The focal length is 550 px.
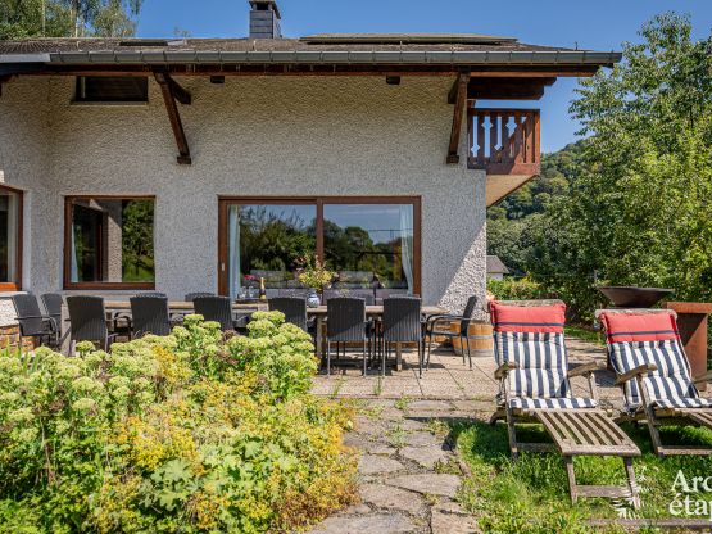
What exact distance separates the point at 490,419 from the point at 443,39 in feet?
25.3

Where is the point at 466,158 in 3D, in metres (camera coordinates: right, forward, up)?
(1.77, 8.82, 1.74)

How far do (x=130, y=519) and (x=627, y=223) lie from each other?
37.3 feet

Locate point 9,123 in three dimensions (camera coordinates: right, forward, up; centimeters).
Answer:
(-487, 793, 201)

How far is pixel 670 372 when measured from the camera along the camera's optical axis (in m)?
4.31

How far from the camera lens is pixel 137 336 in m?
6.38

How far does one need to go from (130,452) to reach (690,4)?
21.8 metres

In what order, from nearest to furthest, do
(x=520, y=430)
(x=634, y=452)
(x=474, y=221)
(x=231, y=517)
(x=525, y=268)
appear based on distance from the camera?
(x=231, y=517), (x=634, y=452), (x=520, y=430), (x=474, y=221), (x=525, y=268)

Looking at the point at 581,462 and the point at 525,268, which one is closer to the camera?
the point at 581,462

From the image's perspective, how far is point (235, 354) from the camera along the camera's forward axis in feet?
12.4

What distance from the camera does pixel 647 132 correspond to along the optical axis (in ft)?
48.7

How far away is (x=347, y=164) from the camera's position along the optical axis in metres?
8.95

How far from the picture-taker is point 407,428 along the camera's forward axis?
435 cm

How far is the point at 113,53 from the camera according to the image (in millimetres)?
7529

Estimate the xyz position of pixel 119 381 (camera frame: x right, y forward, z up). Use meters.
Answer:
(-1.15, 2.73, -0.56)

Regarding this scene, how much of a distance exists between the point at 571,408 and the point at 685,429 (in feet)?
3.88

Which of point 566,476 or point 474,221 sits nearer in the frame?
point 566,476

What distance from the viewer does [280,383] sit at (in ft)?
12.0

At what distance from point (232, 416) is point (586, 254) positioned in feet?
42.8

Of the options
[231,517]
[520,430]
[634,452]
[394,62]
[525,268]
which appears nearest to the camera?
[231,517]

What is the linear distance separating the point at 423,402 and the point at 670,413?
214cm

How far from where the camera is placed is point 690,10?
17.9 meters

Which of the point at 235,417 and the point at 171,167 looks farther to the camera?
the point at 171,167
